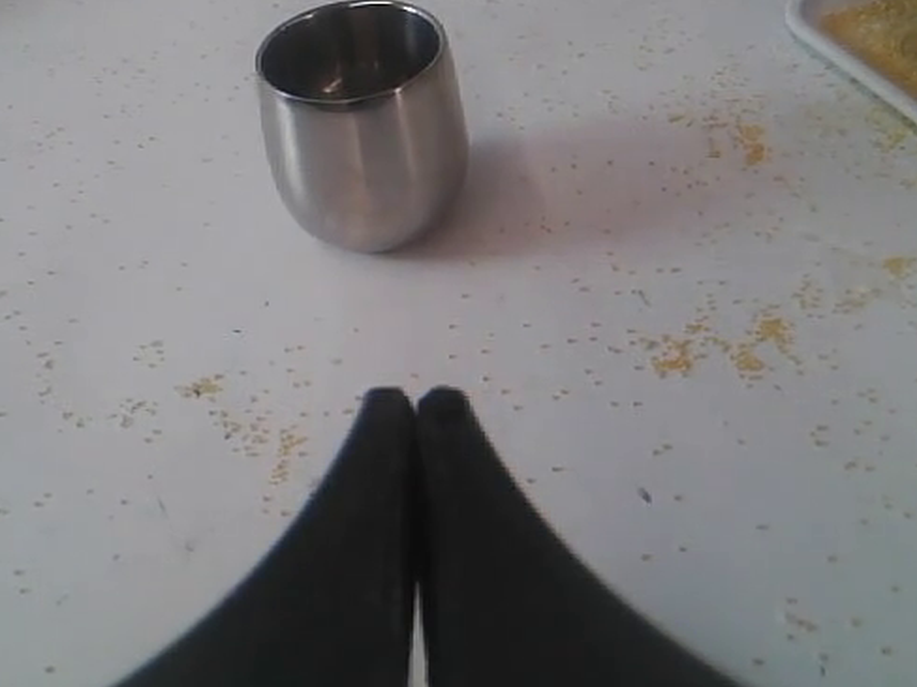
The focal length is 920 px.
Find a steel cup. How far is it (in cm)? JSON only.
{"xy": [361, 126], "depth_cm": 30.5}
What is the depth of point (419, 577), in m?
0.09
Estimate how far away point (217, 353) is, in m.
0.33
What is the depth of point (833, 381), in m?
0.29
